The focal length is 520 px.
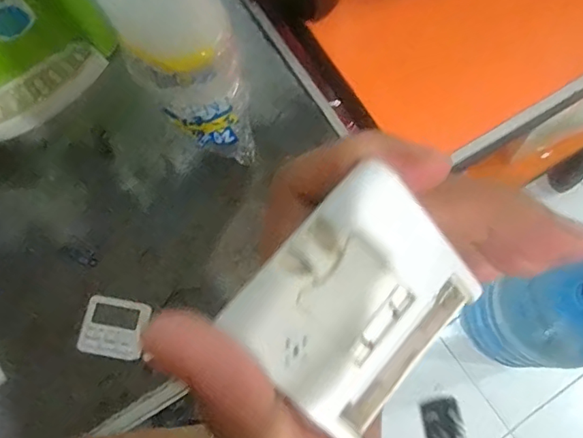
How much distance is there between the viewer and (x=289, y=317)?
0.386 feet

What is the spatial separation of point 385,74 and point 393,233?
2.234 feet

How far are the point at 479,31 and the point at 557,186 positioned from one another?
86.2 cm

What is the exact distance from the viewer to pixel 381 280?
0.127 metres

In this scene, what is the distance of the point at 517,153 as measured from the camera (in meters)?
1.281

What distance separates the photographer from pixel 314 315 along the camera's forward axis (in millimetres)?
121

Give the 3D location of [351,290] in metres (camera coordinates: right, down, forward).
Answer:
(0.014, 0.017, 0.124)

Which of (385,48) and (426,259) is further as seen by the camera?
(385,48)

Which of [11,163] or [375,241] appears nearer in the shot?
[375,241]

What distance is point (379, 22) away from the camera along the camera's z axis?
75.0 cm

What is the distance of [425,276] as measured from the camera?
13.3cm

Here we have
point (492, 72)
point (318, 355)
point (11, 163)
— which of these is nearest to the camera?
point (318, 355)

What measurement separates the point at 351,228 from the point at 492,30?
2.514 feet

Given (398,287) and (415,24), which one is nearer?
(398,287)

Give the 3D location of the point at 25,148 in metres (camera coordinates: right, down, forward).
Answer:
(-0.352, -0.093, 0.709)

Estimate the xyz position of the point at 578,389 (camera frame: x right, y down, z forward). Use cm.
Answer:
(75.4, 44.9, 134.1)

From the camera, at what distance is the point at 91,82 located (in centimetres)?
71.9

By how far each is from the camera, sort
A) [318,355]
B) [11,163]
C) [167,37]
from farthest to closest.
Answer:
[11,163], [167,37], [318,355]

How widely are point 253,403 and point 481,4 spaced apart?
0.800 meters

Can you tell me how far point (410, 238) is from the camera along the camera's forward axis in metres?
0.129

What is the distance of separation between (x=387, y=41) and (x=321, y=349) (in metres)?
0.709

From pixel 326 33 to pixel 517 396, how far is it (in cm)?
111.6

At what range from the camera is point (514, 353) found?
3.762 ft
